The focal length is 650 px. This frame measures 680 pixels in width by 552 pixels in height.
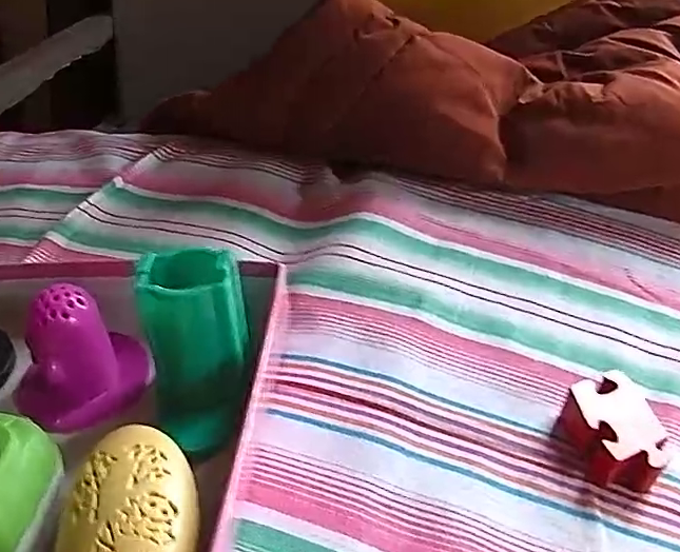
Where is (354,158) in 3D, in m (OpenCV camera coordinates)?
(0.010, -0.073, 0.394)

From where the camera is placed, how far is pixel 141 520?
0.161 m

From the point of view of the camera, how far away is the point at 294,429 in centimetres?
22.7

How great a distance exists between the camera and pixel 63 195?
39.4 cm

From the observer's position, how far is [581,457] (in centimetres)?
22.1

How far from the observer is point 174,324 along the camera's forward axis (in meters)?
0.209

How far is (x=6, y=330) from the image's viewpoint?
0.884ft

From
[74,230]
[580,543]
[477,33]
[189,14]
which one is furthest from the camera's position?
[189,14]

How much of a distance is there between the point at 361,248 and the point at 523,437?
0.418 feet

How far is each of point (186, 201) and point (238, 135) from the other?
74 mm

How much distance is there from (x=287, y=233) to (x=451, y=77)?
133mm

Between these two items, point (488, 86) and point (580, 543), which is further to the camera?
point (488, 86)

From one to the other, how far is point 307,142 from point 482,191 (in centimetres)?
11.0

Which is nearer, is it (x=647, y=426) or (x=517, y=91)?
(x=647, y=426)

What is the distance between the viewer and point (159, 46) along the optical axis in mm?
968

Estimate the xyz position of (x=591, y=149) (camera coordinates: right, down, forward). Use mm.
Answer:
(146, -78, 352)

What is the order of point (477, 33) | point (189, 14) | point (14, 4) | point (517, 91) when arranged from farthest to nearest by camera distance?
1. point (14, 4)
2. point (189, 14)
3. point (477, 33)
4. point (517, 91)

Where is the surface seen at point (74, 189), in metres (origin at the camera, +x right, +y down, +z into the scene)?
(-0.171, -0.063, 0.399)

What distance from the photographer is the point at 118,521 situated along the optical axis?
160 millimetres

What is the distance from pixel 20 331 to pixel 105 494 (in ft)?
0.441

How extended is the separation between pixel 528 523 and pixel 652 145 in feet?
0.819

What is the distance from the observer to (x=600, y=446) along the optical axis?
0.693ft

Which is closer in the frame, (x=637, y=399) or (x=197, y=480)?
(x=197, y=480)
